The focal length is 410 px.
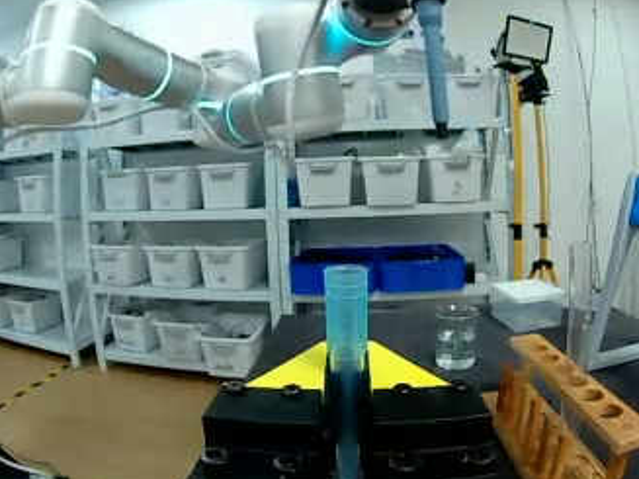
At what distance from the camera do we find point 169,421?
5.655 ft

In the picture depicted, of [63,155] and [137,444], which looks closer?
[137,444]

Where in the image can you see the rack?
(577, 433)

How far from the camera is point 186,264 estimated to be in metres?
2.118

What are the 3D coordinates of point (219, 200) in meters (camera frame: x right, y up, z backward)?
(-0.521, 0.197, -2.106)

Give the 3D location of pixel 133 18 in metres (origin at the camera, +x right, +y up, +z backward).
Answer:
(-1.446, 1.615, -2.567)

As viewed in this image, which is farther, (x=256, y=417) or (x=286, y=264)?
(x=286, y=264)

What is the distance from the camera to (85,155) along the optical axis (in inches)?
84.14

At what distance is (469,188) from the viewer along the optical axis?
74.08 inches

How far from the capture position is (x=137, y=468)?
133.3 centimetres

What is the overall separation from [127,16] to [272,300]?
2380 mm

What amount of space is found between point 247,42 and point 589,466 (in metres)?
2.790

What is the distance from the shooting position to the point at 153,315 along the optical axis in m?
2.274

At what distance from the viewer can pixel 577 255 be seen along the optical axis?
287mm

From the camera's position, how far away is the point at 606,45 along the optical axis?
2.249 m

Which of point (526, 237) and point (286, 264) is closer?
point (286, 264)

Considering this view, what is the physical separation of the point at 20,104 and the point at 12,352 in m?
2.760

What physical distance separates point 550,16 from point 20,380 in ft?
13.859
